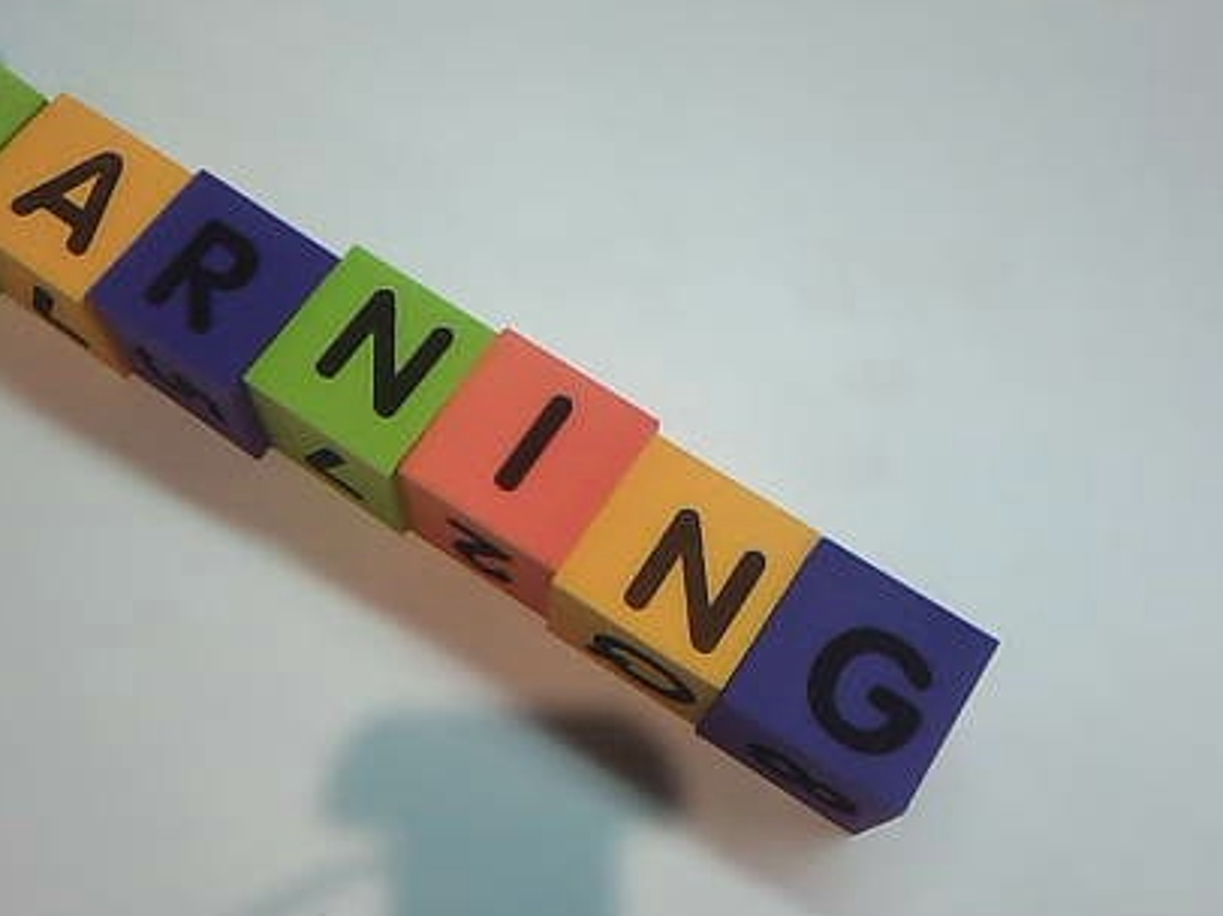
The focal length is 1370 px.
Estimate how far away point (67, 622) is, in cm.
39.8
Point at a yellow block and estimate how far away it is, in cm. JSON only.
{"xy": [688, 561], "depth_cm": 34.9}
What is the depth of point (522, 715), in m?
0.387
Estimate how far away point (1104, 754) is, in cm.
38.0
